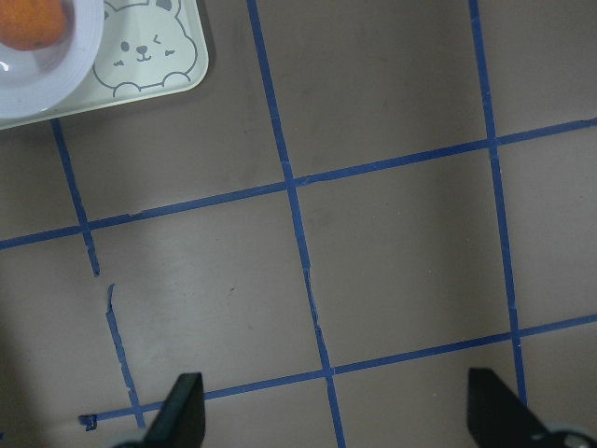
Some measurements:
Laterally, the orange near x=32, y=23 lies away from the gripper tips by 0.270 m left.
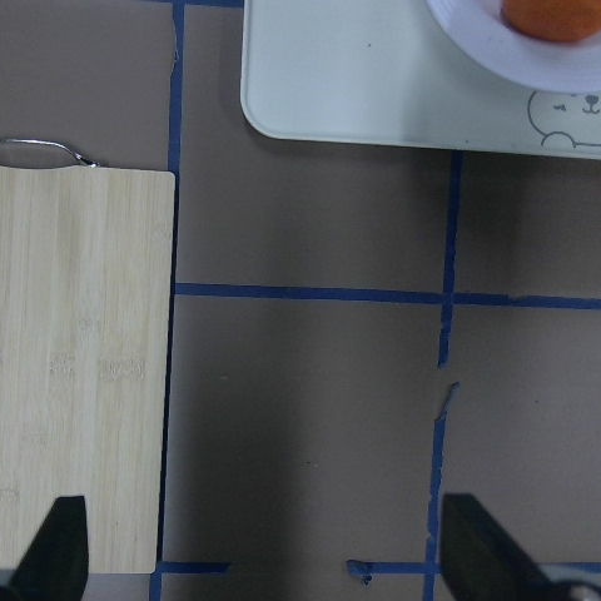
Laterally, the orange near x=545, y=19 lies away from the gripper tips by 0.233 m right.
